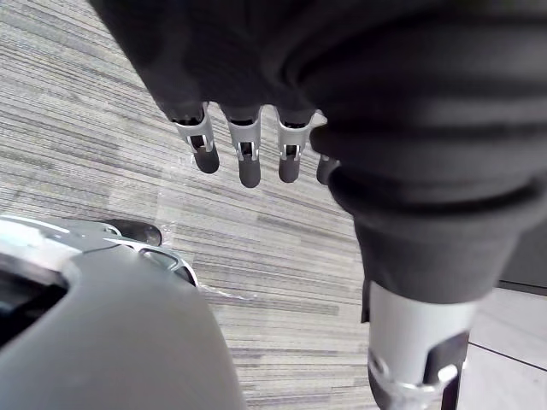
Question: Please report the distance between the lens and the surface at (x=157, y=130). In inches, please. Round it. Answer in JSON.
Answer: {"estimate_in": 21}

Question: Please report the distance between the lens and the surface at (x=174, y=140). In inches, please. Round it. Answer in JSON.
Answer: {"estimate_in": 22}

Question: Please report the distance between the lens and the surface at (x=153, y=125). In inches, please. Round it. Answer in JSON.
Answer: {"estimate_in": 21}

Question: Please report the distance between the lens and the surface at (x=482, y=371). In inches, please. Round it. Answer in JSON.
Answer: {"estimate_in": 34}

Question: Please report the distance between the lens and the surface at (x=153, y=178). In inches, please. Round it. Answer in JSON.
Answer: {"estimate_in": 21}

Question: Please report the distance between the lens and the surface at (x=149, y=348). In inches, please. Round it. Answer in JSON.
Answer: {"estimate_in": 4}

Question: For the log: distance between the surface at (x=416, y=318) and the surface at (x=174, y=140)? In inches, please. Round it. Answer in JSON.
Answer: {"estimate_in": 23}

